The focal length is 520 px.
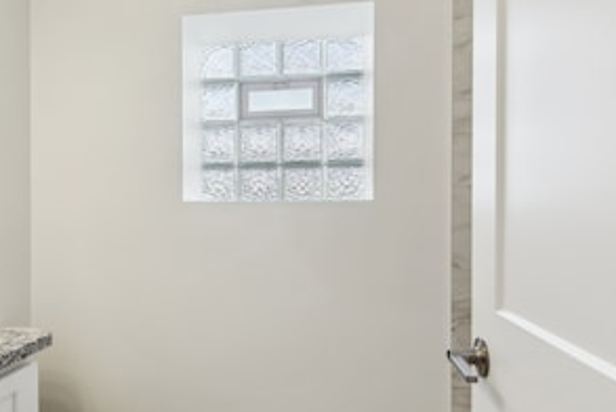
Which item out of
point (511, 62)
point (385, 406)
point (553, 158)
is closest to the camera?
point (553, 158)

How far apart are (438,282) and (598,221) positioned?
1.32m

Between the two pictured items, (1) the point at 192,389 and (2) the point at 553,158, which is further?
(1) the point at 192,389

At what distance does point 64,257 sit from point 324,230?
1.00 meters

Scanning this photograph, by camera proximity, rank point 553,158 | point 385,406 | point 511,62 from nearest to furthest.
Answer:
point 553,158 < point 511,62 < point 385,406

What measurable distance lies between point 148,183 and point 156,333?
0.56 meters

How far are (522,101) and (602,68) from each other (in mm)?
198

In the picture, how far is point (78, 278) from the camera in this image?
6.22ft

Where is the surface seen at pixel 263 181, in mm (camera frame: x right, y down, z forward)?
(-188, -91, 2003)

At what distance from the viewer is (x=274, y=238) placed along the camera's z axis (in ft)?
6.15

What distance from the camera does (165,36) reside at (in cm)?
188

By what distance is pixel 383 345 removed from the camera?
1.86 metres

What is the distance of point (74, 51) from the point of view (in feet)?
6.20

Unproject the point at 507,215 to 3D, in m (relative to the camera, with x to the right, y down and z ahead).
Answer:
(0.28, 0.02, 0.81)

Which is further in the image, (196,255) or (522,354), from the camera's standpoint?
(196,255)

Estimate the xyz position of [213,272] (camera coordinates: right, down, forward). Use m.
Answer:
(-0.36, 0.25, 1.88)

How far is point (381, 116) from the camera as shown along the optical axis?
185 centimetres

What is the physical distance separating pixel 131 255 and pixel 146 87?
635 millimetres

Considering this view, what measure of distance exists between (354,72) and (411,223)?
0.59 metres

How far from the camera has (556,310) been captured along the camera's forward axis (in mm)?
660

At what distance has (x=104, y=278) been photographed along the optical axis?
190 cm

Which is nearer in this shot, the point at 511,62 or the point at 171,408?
the point at 511,62

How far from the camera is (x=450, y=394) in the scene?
1.82 meters
